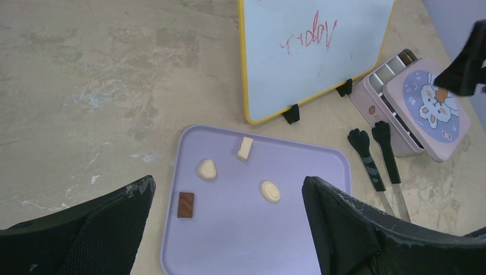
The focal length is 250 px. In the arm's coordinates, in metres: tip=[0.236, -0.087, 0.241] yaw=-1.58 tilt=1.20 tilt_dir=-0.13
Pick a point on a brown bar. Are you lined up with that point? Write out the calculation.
Brown bar: pixel (186, 197)
Going straight down, the gripper lands at: (193, 209)
Offset right in the picture ≈ -0.011 m
Offset up in the picture ≈ 0.016 m
Picture right, in the arm's axes = (cos(yaw), sin(yaw)) = (cos(-1.58), sin(-1.58)) = (-0.009, -1.000)
Picture up, in the arm's axes = (-sin(yaw), cos(yaw)) = (1.000, -0.009)
Move = offset right × picture right + offset up × picture up = -0.011 × (-0.009, -1.000) + 0.016 × (1.000, -0.009) = (0.016, 0.011) m
New position = tip + move = (0.236, -0.087) + (0.016, 0.011) = (0.252, -0.076) m
Length of the move = √(0.016² + 0.011²) = 0.019 m
Lined up (within 0.02 m)? 0.019 < 0.02, so yes
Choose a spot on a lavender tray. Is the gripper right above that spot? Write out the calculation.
Lavender tray: pixel (245, 236)
Going straight down, the gripper lands at: (193, 209)
Offset right in the picture ≈ 0.080 m
Offset up in the picture ≈ -0.035 m
Picture right, in the arm's axes = (cos(yaw), sin(yaw)) = (cos(-1.58), sin(-1.58)) = (-0.009, -1.000)
Picture up, in the arm's axes = (-sin(yaw), cos(yaw)) = (1.000, -0.009)
Move = offset right × picture right + offset up × picture up = 0.080 × (-0.009, -1.000) + (-0.035) × (1.000, -0.009) = (-0.036, -0.080) m
New position = tip + move = (0.236, -0.087) + (-0.036, -0.080) = (0.200, -0.167) m
Length of the move = √((-0.036)² + (-0.080)²) = 0.088 m
Lined up (within 0.02 m)? 0.088 ≥ 0.02, so no
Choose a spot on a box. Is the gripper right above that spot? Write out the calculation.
Box: pixel (395, 97)
Going straight down, the gripper lands at: (193, 209)
Offset right in the picture ≈ 0.359 m
Offset up in the picture ≈ 0.213 m
Picture right, in the arm's axes = (cos(yaw), sin(yaw)) = (cos(-1.58), sin(-1.58)) = (-0.009, -1.000)
Picture up, in the arm's axes = (-sin(yaw), cos(yaw)) = (1.000, -0.009)
Move = offset right × picture right + offset up × picture up = 0.359 × (-0.009, -1.000) + 0.213 × (1.000, -0.009) = (0.210, -0.361) m
New position = tip + move = (0.236, -0.087) + (0.210, -0.361) = (0.446, -0.448) m
Length of the move = √(0.210² + (-0.361)²) = 0.418 m
Lined up (within 0.02 m)? 0.418 ≥ 0.02, so no
